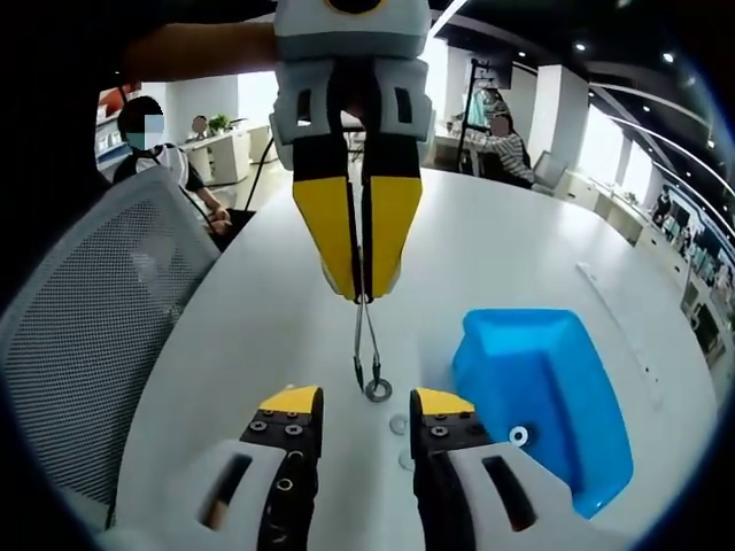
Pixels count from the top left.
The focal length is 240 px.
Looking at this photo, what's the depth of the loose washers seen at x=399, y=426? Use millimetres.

143 millimetres

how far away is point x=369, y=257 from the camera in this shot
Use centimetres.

8.8 centimetres

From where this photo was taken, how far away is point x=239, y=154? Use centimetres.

267.0 centimetres

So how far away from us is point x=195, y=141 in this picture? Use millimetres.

2375 millimetres

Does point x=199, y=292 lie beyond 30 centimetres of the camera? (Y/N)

N

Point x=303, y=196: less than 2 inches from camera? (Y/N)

N

